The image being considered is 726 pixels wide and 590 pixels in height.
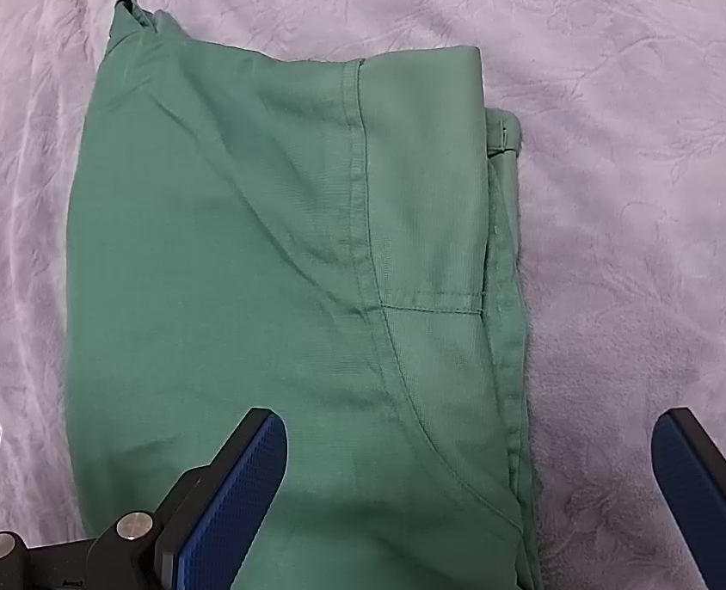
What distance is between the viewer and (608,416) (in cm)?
23.3

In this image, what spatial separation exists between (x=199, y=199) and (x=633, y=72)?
0.832 ft

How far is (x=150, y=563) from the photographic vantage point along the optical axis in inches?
2.78

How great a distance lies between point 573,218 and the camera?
9.98 inches

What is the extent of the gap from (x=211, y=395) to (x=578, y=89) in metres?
0.258

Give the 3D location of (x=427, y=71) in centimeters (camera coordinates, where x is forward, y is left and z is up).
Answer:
(22.8, -2.7, 10.3)

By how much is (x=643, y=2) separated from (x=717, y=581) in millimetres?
329

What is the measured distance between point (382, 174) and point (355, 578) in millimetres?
190

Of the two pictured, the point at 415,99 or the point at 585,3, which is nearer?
the point at 415,99

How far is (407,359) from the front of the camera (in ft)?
0.733

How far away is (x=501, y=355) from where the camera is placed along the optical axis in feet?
0.750

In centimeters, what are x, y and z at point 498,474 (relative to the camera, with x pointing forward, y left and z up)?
(21.7, -5.7, -7.9)

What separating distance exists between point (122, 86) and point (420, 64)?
0.183 m

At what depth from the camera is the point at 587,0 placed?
274mm

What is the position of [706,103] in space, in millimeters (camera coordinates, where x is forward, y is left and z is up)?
(245, -195, 113)

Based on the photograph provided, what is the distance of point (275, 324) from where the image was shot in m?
0.242

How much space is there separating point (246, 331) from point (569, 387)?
15.7cm

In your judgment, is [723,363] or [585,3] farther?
[585,3]

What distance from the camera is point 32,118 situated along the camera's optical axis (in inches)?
14.56

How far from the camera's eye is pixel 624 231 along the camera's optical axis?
0.244 metres
